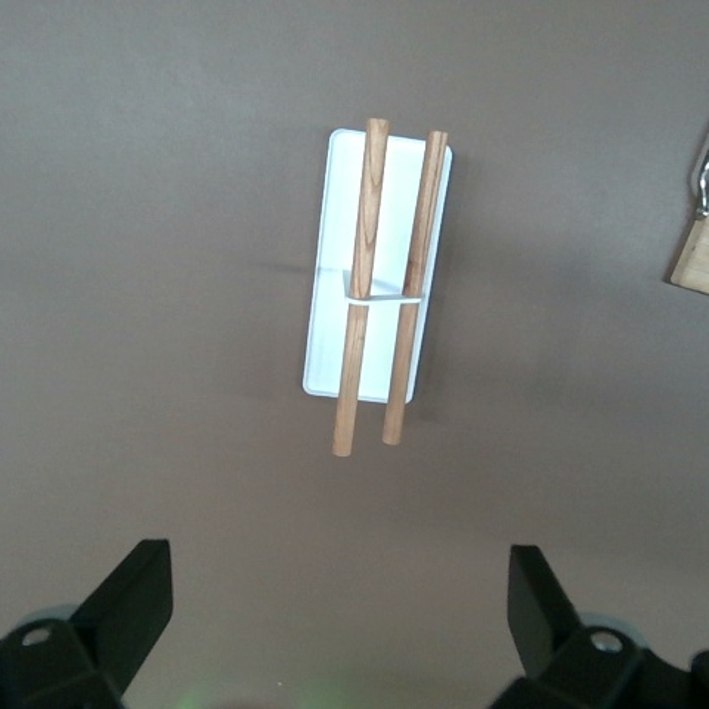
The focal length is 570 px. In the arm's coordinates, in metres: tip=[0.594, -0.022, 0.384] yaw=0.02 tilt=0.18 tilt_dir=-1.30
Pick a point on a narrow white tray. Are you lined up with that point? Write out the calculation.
Narrow white tray: pixel (406, 154)
Where the gripper would land: (345, 353)
Offset right in the image ≈ 0.056 m
Offset up in the image ≈ 0.145 m
Image right, in the arm's axes = (cos(yaw), sin(yaw)) = (cos(0.02), sin(0.02)) = (1.000, 0.020)
Image up, in the arm's axes = (-sin(yaw), cos(yaw)) = (-0.020, 1.000)
Move = offset right × image right + offset up × image up = 0.056 × (1.000, 0.020) + 0.145 × (-0.020, 1.000) = (0.053, 0.146) m
Target = tip + move = (0.594, -0.022) + (0.053, 0.146) = (0.647, 0.124) m
Length of the move = √(0.053² + 0.146²) = 0.155 m
Lined up (within 0.02 m)? 0.155 ≥ 0.02, so no
